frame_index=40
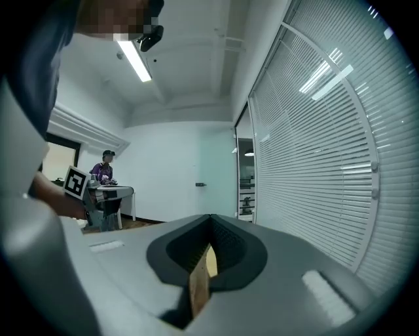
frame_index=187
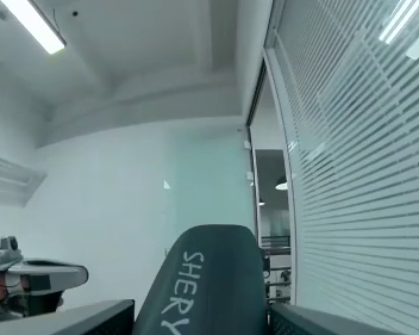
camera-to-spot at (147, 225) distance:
1.7 m
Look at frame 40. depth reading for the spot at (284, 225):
0.6 m
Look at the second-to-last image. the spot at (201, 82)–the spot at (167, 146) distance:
1.8 m
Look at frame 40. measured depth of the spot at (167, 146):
2.2 m
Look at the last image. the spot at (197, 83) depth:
2.4 m
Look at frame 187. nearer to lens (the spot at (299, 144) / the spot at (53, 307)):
The spot at (53, 307)
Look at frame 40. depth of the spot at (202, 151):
2.1 m
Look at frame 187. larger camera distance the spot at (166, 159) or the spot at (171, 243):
The spot at (166, 159)
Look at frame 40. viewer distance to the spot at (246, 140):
2.5 m
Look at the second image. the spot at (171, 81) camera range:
2.4 m
